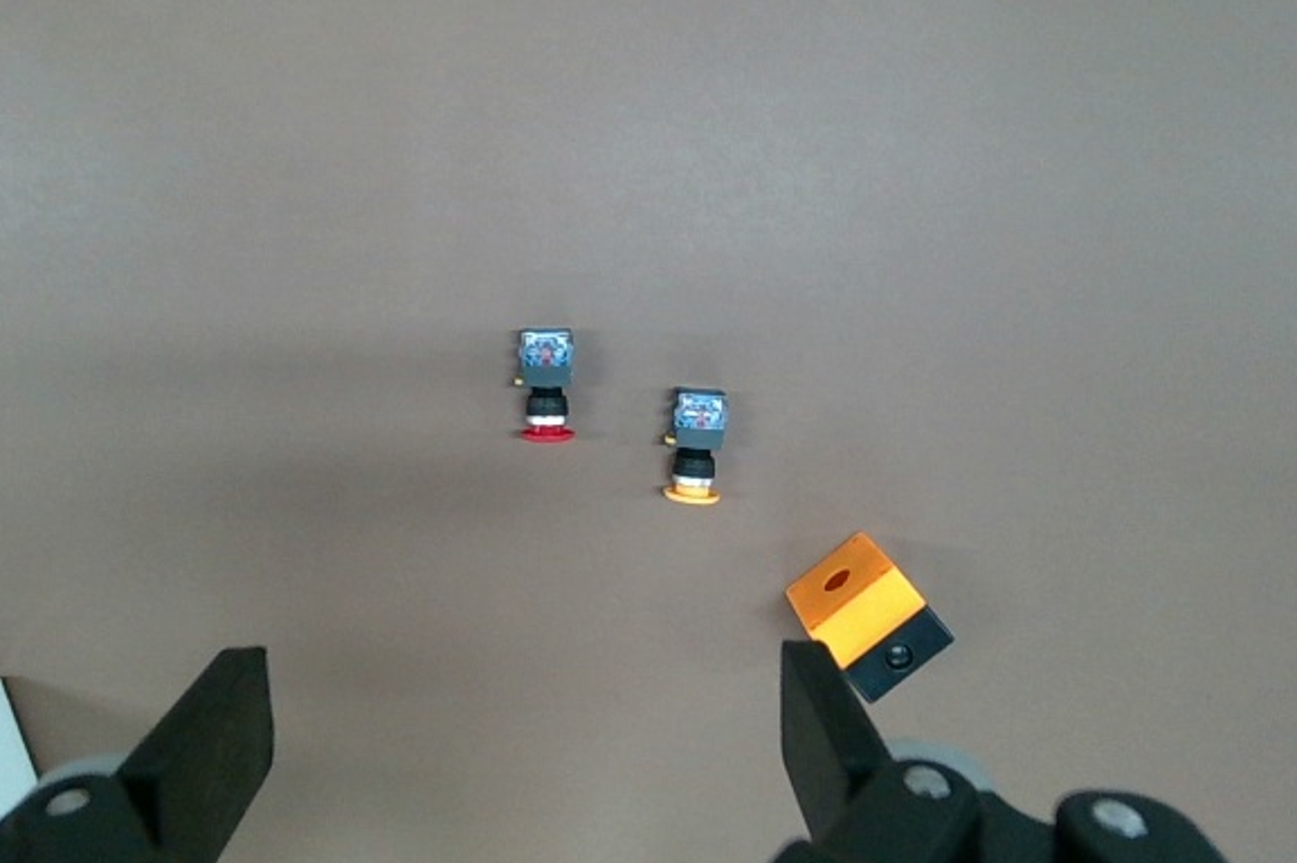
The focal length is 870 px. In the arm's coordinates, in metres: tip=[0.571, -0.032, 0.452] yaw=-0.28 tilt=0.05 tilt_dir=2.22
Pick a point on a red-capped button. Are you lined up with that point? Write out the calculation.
Red-capped button: at (547, 389)
Spot straight below the gripper: (586, 370)
Gap right in the image ≈ -0.026 m
Gap up in the image ≈ -0.011 m
Image right, in the arm's axes = (cos(yaw), sin(yaw)) = (cos(-0.28), sin(-0.28)) = (0.961, -0.276)
Image up, in the arm's axes = (-sin(yaw), cos(yaw)) = (0.276, 0.961)
Move = gap right × image right + gap up × image up = -0.026 × (0.961, -0.276) + (-0.011) × (0.276, 0.961) = (-0.028, -0.003) m
Target = tip + move = (0.571, -0.032) + (-0.028, -0.003) = (0.543, -0.035) m
Distance to move = √((-0.028)² + (-0.003)²) = 0.028 m
Lined up (within 0.02 m)? 0.028 ≥ 0.02, so no
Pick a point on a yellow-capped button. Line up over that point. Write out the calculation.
Yellow-capped button: at (697, 448)
Spot straight below the gripper: (586, 370)
Gap right in the image ≈ 0.077 m
Gap up in the image ≈ -0.053 m
Image right, in the arm's axes = (cos(yaw), sin(yaw)) = (cos(-0.28), sin(-0.28)) = (0.961, -0.276)
Image up, in the arm's axes = (-sin(yaw), cos(yaw)) = (0.276, 0.961)
Move = gap right × image right + gap up × image up = 0.077 × (0.961, -0.276) + (-0.053) × (0.276, 0.961) = (0.059, -0.072) m
Target = tip + move = (0.571, -0.032) + (0.059, -0.072) = (0.630, -0.104) m
Distance to move = √(0.059² + (-0.072)²) = 0.093 m
Lined up before moving (within 0.02 m)? 0.093 ≥ 0.02, so no
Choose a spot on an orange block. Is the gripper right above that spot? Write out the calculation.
Orange block: at (864, 607)
Spot straight below the gripper: (586, 370)
Gap right in the image ≈ 0.178 m
Gap up in the image ≈ -0.148 m
Image right, in the arm's axes = (cos(yaw), sin(yaw)) = (cos(-0.28), sin(-0.28)) = (0.961, -0.276)
Image up, in the arm's axes = (-sin(yaw), cos(yaw)) = (0.276, 0.961)
Move = gap right × image right + gap up × image up = 0.178 × (0.961, -0.276) + (-0.148) × (0.276, 0.961) = (0.130, -0.191) m
Target = tip + move = (0.571, -0.032) + (0.130, -0.191) = (0.701, -0.223) m
Distance to move = √(0.130² + (-0.191)²) = 0.231 m
Lined up (within 0.02 m)? 0.231 ≥ 0.02, so no
